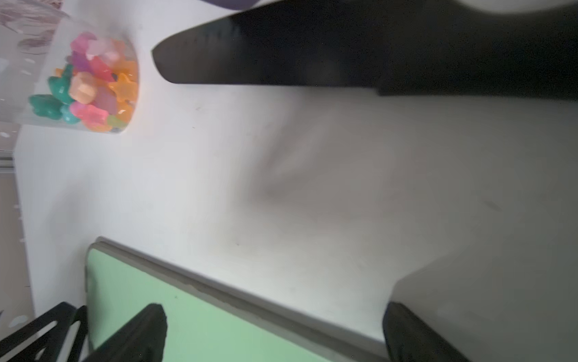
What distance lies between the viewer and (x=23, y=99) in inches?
5.91

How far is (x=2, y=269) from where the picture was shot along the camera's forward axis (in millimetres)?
430

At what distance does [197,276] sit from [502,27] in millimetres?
190

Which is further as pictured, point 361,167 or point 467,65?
point 361,167

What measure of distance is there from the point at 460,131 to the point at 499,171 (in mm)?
17

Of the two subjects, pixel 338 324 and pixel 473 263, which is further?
pixel 338 324

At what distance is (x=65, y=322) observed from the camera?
203 mm

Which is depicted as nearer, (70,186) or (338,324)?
(338,324)

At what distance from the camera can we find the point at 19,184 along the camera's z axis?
437 mm

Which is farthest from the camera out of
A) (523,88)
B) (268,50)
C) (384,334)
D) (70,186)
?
(70,186)

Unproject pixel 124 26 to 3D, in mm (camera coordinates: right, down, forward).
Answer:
(-156, -136, 208)

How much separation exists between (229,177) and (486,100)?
0.12 metres

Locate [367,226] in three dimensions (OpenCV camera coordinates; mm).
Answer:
(34, 19, 104)

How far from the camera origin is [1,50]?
0.13m

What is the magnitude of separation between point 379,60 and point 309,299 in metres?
0.11

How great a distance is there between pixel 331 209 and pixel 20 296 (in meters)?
0.71

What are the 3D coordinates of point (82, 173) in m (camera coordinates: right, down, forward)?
(-0.254, -0.008, 0.263)

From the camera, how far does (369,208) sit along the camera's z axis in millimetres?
104

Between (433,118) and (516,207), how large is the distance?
0.126 feet

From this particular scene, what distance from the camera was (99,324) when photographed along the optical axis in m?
0.23

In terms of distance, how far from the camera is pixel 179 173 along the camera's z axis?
0.553ft

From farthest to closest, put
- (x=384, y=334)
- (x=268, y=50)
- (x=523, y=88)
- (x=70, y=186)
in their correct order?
(x=70, y=186)
(x=268, y=50)
(x=384, y=334)
(x=523, y=88)

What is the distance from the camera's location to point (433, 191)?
9.3 centimetres
